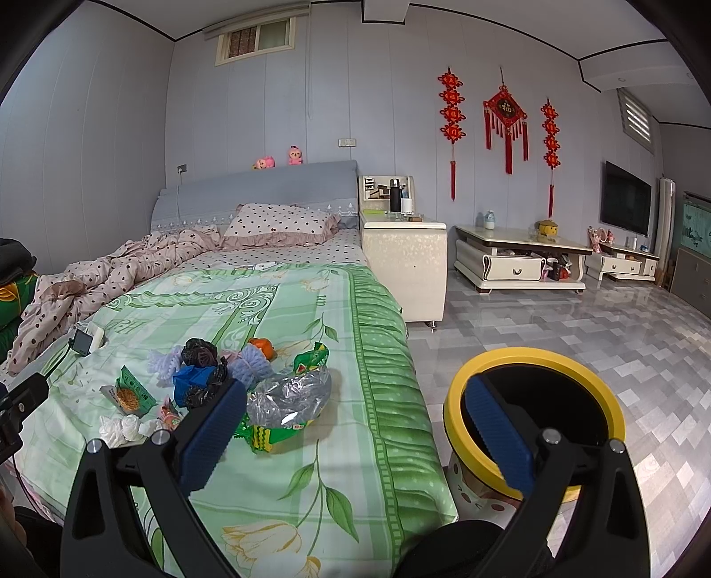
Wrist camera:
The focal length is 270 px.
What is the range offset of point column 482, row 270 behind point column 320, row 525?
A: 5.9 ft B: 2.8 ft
A
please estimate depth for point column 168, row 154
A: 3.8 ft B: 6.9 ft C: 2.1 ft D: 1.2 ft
B
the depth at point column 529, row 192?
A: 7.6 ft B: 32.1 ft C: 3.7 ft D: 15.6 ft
A
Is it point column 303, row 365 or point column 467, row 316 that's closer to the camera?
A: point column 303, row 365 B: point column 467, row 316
A
